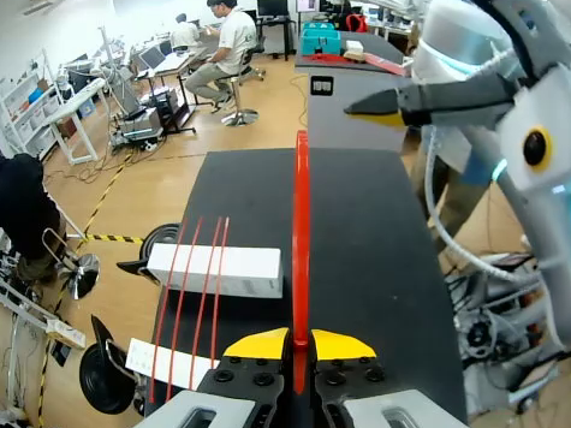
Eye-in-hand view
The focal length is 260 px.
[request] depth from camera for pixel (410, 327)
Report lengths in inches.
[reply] around 18.2 inches
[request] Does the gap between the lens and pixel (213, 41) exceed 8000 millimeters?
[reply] no
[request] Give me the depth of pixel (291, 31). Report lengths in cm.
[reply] around 372.9 centimeters
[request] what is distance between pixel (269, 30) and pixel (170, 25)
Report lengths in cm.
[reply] around 219.2 centimeters
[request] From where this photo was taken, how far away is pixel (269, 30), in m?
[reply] around 3.689 meters
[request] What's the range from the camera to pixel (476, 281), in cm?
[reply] around 96.6 centimeters
